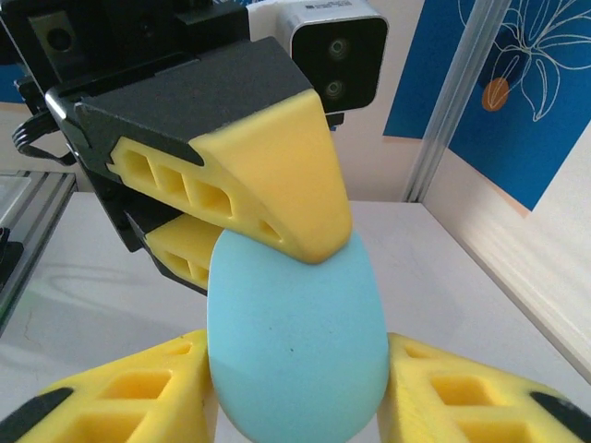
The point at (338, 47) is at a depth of 14 cm.
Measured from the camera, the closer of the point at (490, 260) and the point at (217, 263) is the point at (217, 263).
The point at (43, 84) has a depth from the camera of 11 cm.
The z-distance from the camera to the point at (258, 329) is 8 cm.
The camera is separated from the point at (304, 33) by 13 cm.
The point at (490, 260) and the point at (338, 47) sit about 64 cm from each other.
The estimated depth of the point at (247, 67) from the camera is 9 cm.
